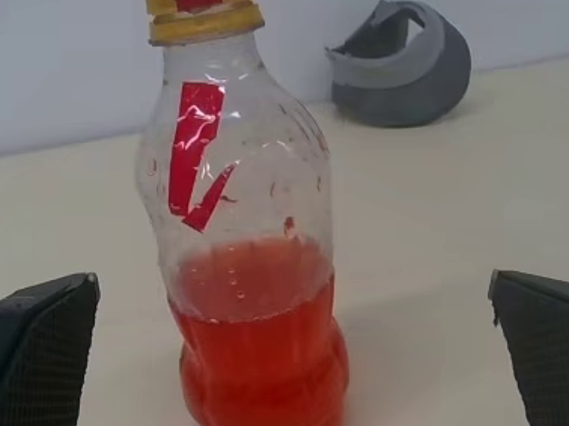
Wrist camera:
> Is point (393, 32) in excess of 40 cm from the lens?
Yes.
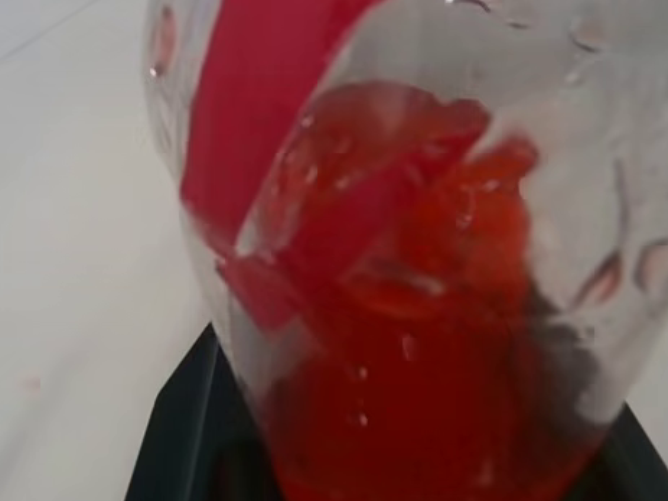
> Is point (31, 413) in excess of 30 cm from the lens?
No.
